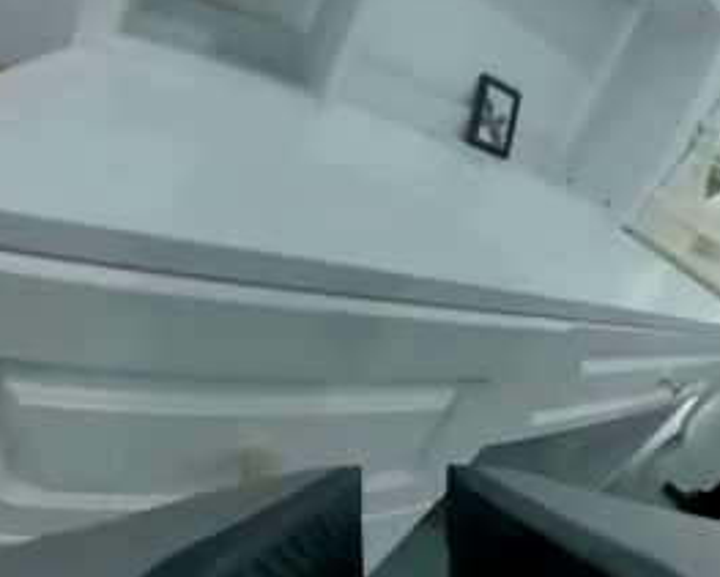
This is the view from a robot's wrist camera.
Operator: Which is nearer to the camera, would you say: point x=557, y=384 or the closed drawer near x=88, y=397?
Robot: the closed drawer near x=88, y=397
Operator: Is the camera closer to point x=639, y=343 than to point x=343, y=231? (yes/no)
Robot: no
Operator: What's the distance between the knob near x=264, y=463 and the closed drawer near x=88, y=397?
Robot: about 10.1 centimeters
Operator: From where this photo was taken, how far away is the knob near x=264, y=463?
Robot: about 23.0 centimeters
